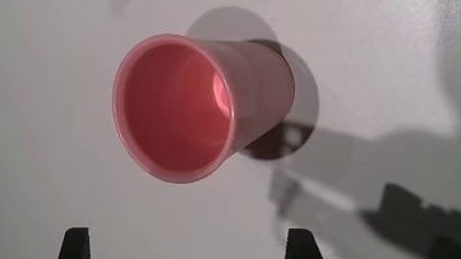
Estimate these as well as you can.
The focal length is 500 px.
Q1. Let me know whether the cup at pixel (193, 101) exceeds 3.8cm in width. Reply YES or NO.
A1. YES.

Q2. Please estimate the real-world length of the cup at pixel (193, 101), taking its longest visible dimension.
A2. ~9.4cm.

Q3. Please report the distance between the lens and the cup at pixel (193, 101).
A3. ~28.8cm.

